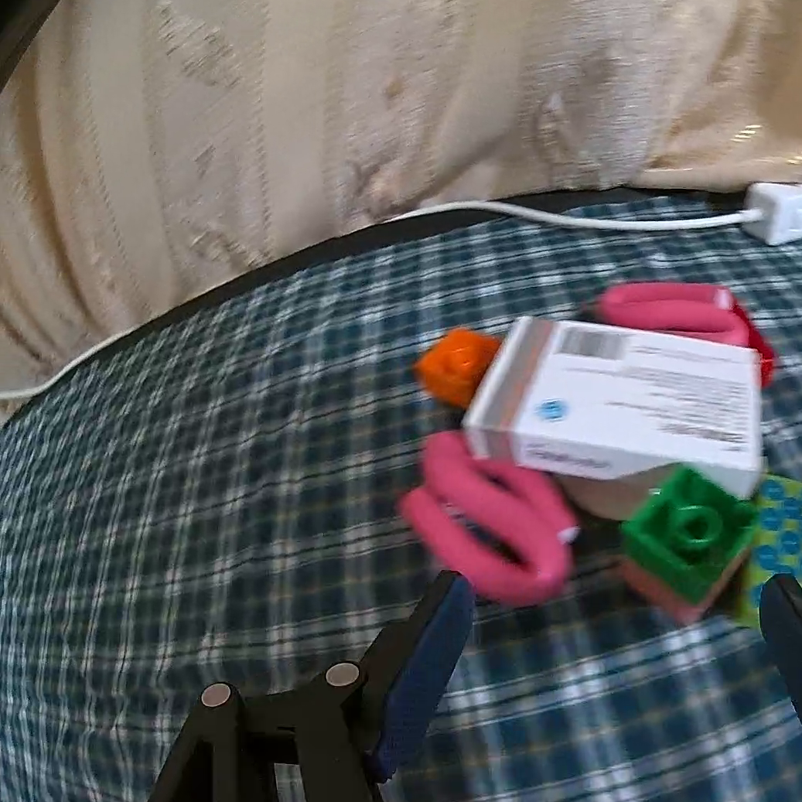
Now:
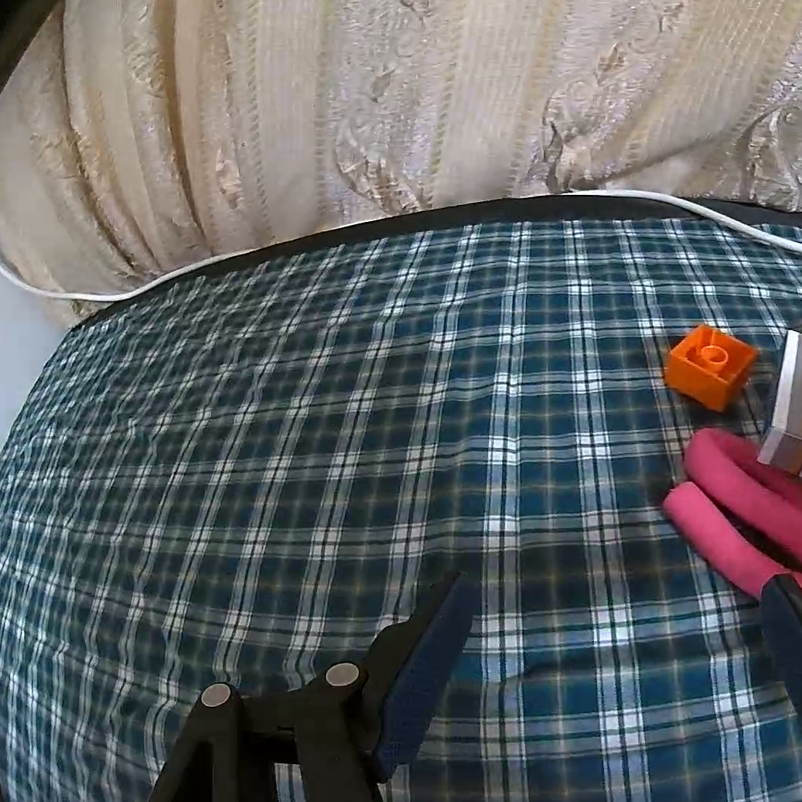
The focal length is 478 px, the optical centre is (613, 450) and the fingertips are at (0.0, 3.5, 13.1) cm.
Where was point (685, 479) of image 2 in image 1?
[420, 485]
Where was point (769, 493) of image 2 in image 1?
[492, 488]
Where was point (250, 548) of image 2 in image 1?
[129, 595]
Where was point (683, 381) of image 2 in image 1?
[437, 389]
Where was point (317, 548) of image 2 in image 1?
[169, 587]
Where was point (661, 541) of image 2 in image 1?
[410, 546]
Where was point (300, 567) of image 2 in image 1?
[159, 604]
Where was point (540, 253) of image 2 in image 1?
[350, 287]
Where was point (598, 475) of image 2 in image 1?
[362, 491]
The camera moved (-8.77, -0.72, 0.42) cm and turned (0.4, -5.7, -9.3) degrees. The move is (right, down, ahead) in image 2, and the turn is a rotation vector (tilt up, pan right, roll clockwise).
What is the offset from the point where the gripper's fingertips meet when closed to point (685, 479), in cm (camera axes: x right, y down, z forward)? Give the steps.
Match in image 1: (420, 485)
Lens distortion: small
With the camera's turn undone = (420, 485) rotated by (-0.4, 5.7, 9.3) degrees = (470, 460)
Disparity in x = 470 − 685 = -215 px
Pixels from centre = 470 − 613 = -143 px
Depth = (focal length × move right − pixels from centre × move ahead) ÷ disparity = (478 × (-8.77) − (-143) × 0.42) ÷ (-215) = (-4192.06 − (-60.06)) ÷ (-215) = -4132 ÷ (-215) = 19.2 cm
Right of the camera = (x − centre x) × depth ÷ focal length = (685 − 613) × 19.2 ÷ 478 = 2.9 cm
Down from the camera = (y − centre y) × depth ÷ focal length = (479 − 450) × 19.2 ÷ 478 = 1.2 cm
Offset = (right, down, depth) − fingertips = (2.9, 1.2, 19.2) − (0.0, 3.5, 13.1) = (2.9, -2.3, 6.1) cm
Between the fingers? no
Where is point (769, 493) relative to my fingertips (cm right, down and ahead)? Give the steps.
Match in image 1: (492, 488)
Lens distortion: small
With the camera's turn undone = (492, 488) rotated by (-0.4, 5.7, 9.3) degrees = (537, 475)
Disparity in x = 537 − 769 = -232 px
Pixels from centre = 537 − 613 = -76 px
Depth = (focal length × move right − pixels from centre × move ahead) ÷ disparity = (478 × (-8.77) − (-76) × 0.42) ÷ (-232) = (-4192.06 − (-31.92)) ÷ (-232) = -4160.14 ÷ (-232) = 17.9 cm
Right of the camera ≈ 6.1 cm
Down from the camera ≈ 1.7 cm
Offset = (right, down, depth) − fingertips = (6.1, 1.7, 17.9) − (0.0, 3.5, 13.1) = (6.1, -1.8, 4.8) cm
Between the fingers? no
